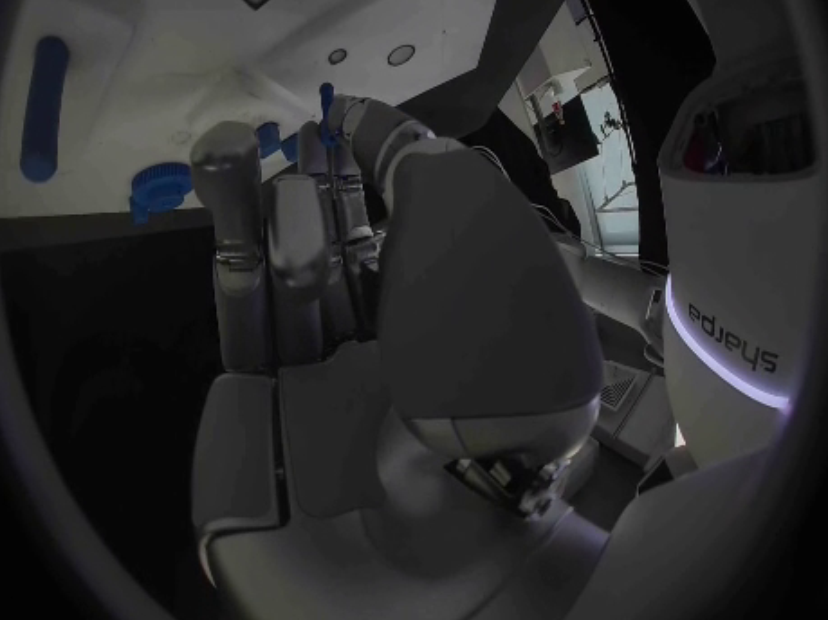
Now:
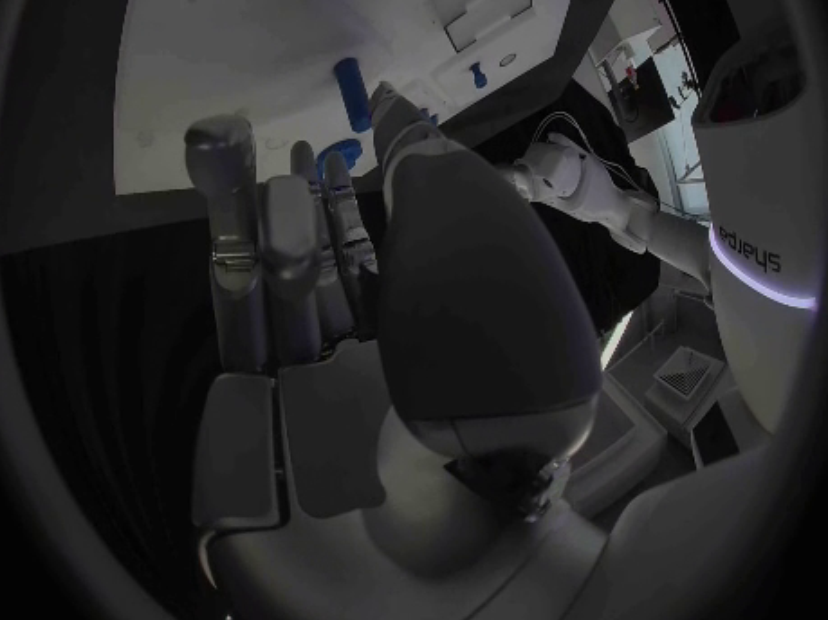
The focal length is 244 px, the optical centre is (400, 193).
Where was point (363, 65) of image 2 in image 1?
[85, 49]
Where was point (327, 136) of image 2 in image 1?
[118, 162]
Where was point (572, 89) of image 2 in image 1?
[497, 119]
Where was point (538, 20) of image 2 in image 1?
out of view
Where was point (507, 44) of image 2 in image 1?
[395, 24]
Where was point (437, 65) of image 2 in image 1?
[262, 51]
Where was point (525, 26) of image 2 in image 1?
out of view
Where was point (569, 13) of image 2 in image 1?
out of view
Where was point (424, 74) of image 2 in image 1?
[243, 67]
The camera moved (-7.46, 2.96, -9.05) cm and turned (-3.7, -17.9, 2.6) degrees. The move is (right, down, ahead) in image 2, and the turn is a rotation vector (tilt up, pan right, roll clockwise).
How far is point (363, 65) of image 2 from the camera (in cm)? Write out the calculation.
Same point in image 1: (85, 49)
Lens distortion: too large to triangulate
Depth ~ 15.6 cm
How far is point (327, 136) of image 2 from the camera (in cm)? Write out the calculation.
Same point in image 1: (118, 162)
Lens distortion: too large to triangulate
Depth ~ 23.6 cm
